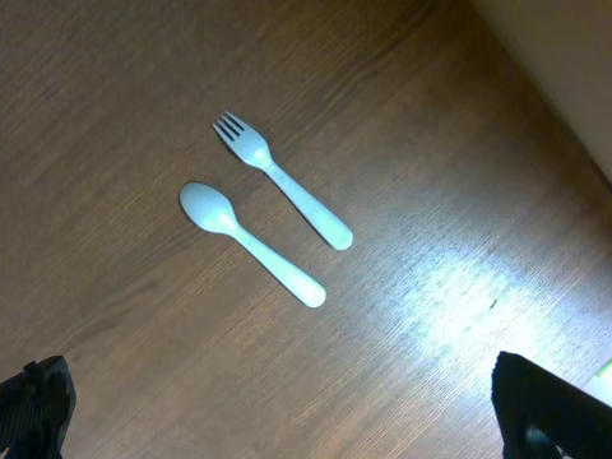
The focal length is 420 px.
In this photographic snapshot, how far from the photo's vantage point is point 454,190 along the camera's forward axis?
1.313 feet

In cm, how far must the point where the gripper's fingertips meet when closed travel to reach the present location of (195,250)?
27.7

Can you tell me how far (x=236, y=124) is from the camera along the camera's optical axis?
1.147ft

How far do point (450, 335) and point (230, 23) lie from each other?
0.352 m

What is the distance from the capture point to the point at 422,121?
387 mm

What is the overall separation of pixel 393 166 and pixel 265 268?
0.488ft

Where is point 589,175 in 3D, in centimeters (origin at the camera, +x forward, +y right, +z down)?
(42.7, 27.8, -5.3)

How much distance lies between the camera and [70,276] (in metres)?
0.338

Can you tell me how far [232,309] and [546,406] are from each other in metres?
0.312

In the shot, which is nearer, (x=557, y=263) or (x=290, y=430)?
(x=290, y=430)

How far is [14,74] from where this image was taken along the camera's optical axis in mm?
314

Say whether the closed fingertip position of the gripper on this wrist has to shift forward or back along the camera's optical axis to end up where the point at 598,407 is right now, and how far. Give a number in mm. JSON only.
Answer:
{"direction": "back", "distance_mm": 22}

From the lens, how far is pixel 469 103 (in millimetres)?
395

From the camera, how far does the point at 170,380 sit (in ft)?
1.194

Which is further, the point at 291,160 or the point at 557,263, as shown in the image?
the point at 557,263

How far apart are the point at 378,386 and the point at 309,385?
0.068 meters

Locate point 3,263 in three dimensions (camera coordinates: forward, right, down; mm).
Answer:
(326, -255, 29)

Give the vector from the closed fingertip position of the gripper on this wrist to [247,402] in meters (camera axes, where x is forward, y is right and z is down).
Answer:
(0.286, -0.046, 0.126)

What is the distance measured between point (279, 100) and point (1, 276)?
0.919ft

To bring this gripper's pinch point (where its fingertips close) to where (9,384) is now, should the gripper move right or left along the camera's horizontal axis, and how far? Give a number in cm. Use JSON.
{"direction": "left", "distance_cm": 4.8}

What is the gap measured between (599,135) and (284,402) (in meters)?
0.376

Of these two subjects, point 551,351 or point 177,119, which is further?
point 551,351

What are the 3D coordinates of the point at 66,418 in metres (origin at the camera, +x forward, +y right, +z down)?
(0.089, -0.054, 0.043)

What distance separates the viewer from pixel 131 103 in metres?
0.334

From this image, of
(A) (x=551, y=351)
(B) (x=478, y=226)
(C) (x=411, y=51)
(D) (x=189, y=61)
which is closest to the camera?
(D) (x=189, y=61)

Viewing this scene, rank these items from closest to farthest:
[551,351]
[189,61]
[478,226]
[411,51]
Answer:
[189,61] → [411,51] → [478,226] → [551,351]

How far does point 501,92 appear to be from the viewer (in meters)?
0.400
